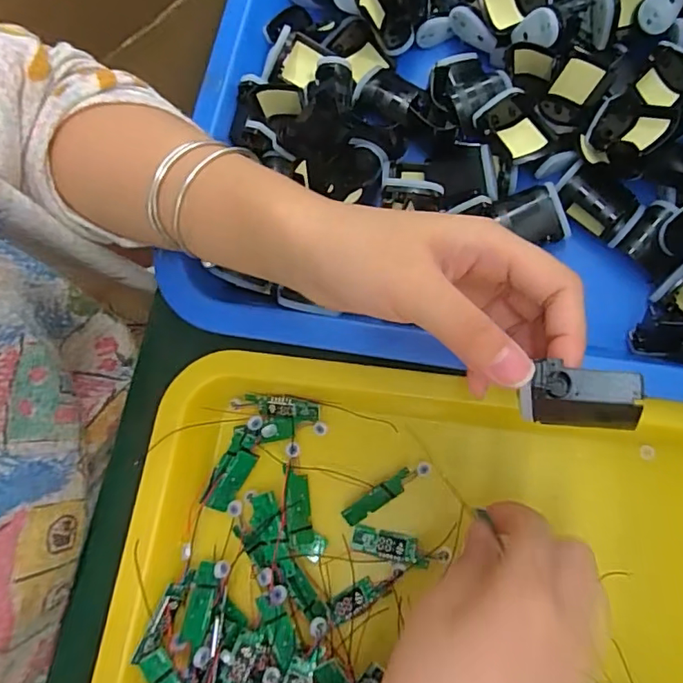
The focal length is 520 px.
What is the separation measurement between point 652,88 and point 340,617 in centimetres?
34.4

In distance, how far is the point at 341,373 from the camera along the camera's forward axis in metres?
0.287

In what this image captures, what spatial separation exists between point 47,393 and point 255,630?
0.156 meters

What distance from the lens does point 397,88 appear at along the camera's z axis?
0.318 m

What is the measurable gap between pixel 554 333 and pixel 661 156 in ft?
0.625

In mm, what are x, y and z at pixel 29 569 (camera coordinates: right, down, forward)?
(-133, 97, 273)

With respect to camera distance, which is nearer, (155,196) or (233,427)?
(155,196)

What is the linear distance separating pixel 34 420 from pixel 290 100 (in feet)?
0.705

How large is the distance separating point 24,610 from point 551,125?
357 mm

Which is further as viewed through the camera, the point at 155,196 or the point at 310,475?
the point at 310,475

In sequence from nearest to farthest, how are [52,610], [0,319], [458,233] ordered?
[458,233]
[0,319]
[52,610]

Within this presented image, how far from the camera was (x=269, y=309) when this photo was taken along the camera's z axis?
11.45 inches

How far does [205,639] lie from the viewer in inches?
11.55

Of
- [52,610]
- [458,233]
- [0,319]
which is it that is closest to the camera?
[458,233]

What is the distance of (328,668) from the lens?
273mm

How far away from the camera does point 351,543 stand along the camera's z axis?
0.974 ft

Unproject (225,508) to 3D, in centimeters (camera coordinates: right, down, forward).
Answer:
(-5.7, 8.6, 30.9)

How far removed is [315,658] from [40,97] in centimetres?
29.6

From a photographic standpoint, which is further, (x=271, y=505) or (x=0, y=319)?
(x=271, y=505)

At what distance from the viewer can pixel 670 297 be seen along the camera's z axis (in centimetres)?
27.2

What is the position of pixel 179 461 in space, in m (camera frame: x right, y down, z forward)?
(-0.079, 0.058, 0.296)

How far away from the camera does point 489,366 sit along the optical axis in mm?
174

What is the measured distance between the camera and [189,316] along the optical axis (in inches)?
11.64
